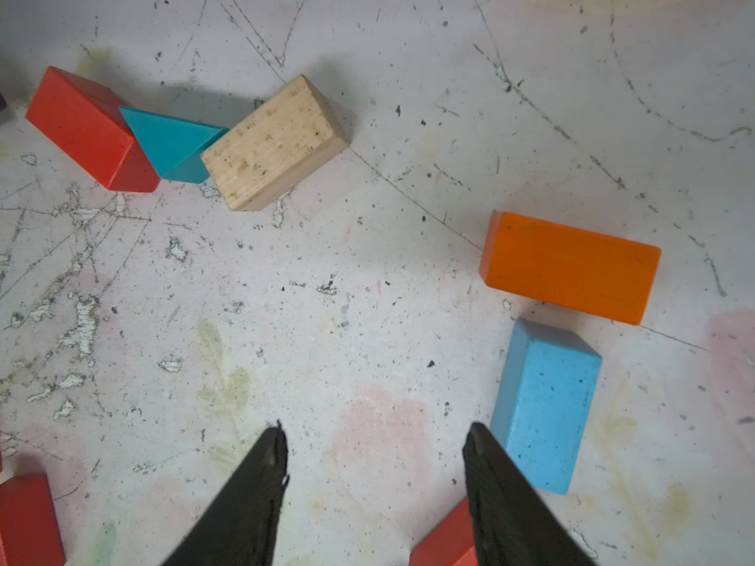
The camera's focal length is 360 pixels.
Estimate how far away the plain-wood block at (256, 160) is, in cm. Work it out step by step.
Actual size: about 6.1 cm
Edges: (218, 189), (328, 107)
Apparent size = sqrt((328 - 218)^2 + (189 - 107)^2) = 137 px
Depth = focal length * actual size / apparent size = 360 * 6.1 / 137 = 16.0 cm
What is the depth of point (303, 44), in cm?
18.5
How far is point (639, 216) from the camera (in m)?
0.164
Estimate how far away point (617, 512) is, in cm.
17.4
